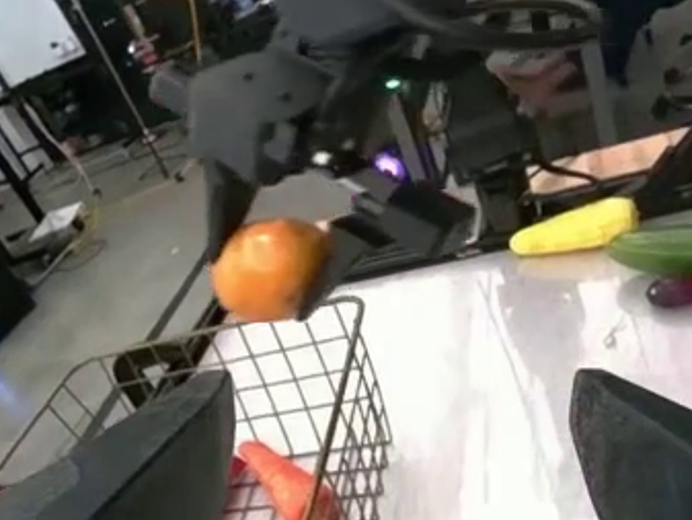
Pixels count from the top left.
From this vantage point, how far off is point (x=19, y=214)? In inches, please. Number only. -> 187.5
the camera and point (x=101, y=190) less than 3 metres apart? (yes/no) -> No.
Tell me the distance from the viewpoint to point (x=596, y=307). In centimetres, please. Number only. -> 57.2
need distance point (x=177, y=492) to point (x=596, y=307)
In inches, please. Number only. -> 21.6
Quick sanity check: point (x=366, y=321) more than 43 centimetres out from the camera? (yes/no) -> Yes.
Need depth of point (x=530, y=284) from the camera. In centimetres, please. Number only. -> 63.6
